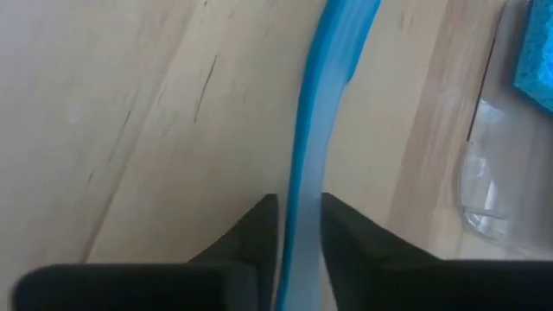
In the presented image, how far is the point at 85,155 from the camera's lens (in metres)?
0.09

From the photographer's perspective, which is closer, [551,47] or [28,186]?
[28,186]

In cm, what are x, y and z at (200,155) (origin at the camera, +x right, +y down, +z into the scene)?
(-2.7, -0.1, 10.4)

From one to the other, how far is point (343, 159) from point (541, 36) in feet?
0.45

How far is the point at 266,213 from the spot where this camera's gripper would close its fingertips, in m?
0.03

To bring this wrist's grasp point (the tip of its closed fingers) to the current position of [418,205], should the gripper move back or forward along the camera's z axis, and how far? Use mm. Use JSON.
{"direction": "forward", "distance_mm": 31}

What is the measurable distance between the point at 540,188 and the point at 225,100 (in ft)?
0.65

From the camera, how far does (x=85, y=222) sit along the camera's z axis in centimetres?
9.1

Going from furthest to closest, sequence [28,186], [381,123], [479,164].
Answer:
[479,164] → [381,123] → [28,186]

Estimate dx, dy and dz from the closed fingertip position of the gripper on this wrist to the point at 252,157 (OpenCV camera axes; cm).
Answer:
(-1.9, -1.9, 0.2)

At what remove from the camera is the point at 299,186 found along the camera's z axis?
10.9 cm

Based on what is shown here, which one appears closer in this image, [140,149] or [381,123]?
[140,149]

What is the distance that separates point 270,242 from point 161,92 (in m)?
0.07

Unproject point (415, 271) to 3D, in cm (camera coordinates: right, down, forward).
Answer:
(2.4, 1.9, 4.7)

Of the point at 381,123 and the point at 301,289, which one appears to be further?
the point at 381,123

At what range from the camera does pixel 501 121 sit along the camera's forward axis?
0.16m

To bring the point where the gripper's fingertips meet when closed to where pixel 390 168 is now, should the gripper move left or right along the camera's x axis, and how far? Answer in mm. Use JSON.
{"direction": "right", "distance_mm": 46}

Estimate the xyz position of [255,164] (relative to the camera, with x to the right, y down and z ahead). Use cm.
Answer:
(-0.8, 0.3, 11.1)

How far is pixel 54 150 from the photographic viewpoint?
0.09m

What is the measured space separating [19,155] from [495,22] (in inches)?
9.34

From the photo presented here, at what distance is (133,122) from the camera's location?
97mm

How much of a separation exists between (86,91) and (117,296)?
0.08 meters

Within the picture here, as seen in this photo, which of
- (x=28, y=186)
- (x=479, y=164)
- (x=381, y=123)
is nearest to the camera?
(x=28, y=186)

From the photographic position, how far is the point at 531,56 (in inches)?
6.00

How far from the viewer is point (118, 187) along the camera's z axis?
0.10 meters

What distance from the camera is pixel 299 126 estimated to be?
114mm
